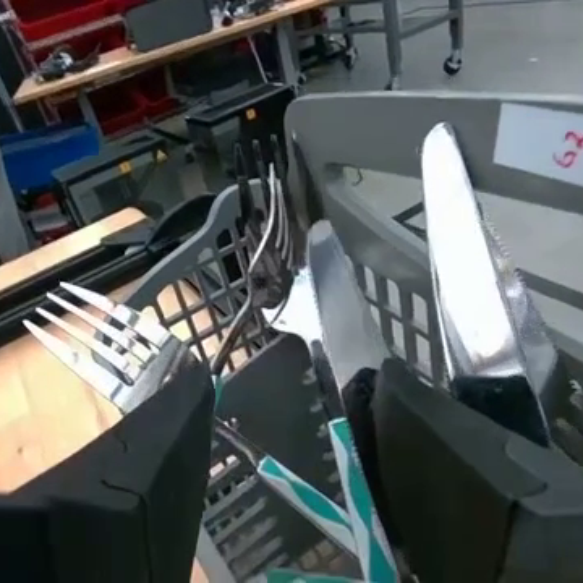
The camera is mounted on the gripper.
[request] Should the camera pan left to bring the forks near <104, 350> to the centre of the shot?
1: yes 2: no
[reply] 1
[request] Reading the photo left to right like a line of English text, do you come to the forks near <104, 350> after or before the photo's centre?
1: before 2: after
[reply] 1
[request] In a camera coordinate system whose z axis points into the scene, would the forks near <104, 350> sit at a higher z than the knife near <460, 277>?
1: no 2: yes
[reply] 2
